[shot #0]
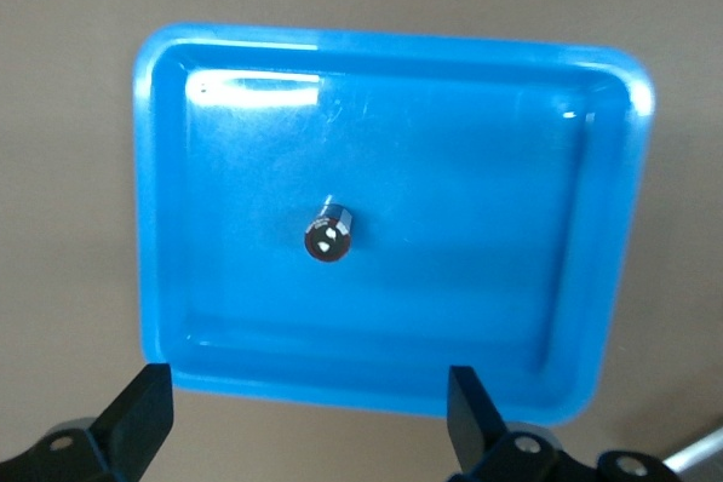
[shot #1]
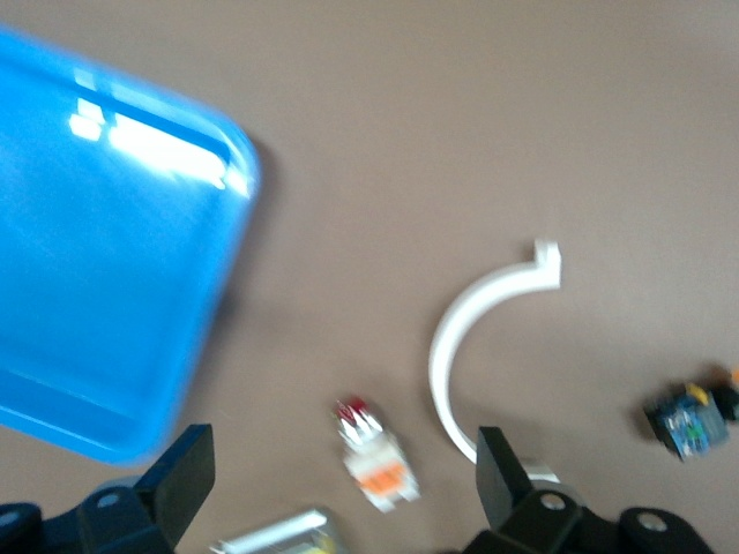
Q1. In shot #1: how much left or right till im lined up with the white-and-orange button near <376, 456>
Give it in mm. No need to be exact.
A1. 12 millimetres to the right.

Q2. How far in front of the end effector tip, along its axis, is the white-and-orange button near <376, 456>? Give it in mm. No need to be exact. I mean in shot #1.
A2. About 151 millimetres.

